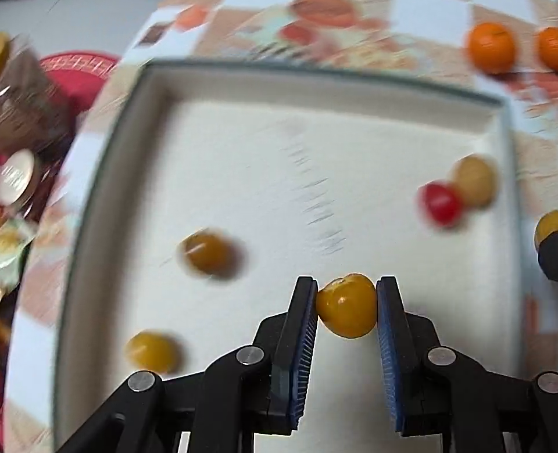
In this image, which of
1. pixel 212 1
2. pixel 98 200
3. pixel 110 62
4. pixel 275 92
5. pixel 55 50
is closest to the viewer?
pixel 98 200

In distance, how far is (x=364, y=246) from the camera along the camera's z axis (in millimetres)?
174

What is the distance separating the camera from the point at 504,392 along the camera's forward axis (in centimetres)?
6.4

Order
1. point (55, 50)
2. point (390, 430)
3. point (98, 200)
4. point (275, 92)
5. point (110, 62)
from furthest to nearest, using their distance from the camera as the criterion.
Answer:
point (55, 50) → point (110, 62) → point (275, 92) → point (98, 200) → point (390, 430)

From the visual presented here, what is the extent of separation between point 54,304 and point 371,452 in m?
0.193

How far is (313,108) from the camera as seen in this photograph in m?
0.201

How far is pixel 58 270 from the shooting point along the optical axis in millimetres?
193

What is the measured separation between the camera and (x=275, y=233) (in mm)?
181

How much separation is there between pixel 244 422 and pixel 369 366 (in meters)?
0.104

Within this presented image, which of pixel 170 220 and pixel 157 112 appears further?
pixel 157 112

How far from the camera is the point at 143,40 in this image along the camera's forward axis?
0.242 m

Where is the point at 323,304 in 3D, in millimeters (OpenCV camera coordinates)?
(14, 25, 115)

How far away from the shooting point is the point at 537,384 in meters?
0.058

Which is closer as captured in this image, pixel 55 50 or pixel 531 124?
pixel 531 124

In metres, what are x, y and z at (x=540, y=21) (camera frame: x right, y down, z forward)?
(0.226, -0.182, 0.216)

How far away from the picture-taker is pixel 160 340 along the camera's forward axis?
159 millimetres

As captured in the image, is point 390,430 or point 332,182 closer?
point 390,430

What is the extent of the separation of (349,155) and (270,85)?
0.060 meters

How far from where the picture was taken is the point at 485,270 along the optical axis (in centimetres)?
16.3

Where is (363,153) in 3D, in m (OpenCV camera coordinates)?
(0.046, -0.040, 0.190)

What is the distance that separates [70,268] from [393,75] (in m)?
0.189

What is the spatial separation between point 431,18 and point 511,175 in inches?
6.09

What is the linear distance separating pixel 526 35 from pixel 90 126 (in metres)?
0.347
